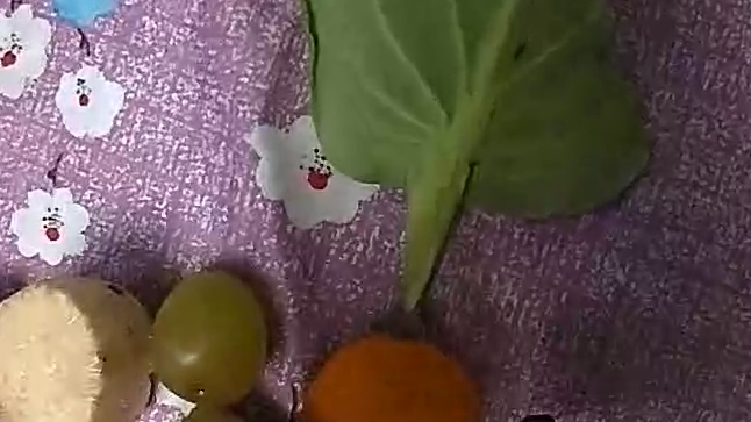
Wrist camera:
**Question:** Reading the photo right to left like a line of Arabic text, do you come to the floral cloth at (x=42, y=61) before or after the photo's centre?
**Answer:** After.

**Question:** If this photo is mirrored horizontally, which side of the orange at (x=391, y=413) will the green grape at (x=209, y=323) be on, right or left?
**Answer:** Right.

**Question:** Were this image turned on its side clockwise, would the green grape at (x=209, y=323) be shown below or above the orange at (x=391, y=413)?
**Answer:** Above.

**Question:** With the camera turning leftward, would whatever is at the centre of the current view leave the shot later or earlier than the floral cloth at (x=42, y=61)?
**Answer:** Earlier.

